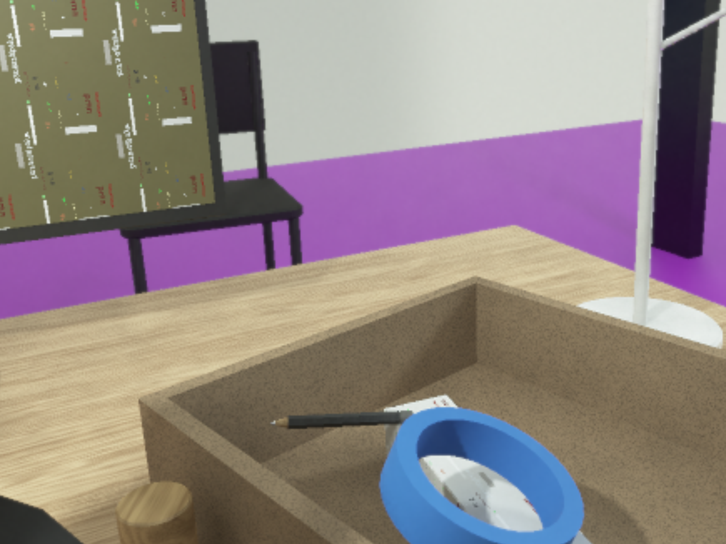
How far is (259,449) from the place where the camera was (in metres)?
0.550

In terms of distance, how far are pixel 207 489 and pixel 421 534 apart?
14.2 centimetres

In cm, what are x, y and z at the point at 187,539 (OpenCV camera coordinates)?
(-8.9, 13.7, 42.2)

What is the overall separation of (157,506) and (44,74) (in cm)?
34.5

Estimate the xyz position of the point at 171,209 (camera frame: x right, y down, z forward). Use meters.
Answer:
(-0.155, -0.051, 0.659)

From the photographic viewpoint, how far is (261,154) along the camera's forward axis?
2.311m

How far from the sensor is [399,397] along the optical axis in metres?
0.628

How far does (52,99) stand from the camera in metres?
0.604

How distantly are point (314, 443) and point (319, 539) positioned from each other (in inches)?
8.35

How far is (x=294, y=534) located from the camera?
1.247 feet

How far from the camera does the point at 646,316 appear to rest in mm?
705

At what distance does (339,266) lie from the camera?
37.68 inches

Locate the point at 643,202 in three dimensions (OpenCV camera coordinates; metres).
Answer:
(0.239, -0.059, 0.671)

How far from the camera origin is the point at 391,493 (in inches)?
14.72

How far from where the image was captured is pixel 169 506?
16.51 inches
